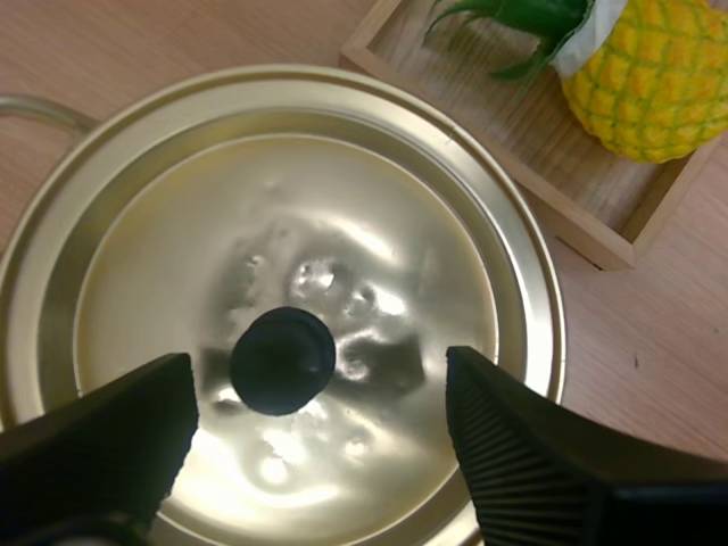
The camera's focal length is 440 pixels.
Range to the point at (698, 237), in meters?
Close to 0.223 m.
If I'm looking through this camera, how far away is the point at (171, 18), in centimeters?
That's 20.2 cm.
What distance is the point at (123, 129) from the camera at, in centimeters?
Around 12.5 cm.
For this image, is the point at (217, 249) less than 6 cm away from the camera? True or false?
False.
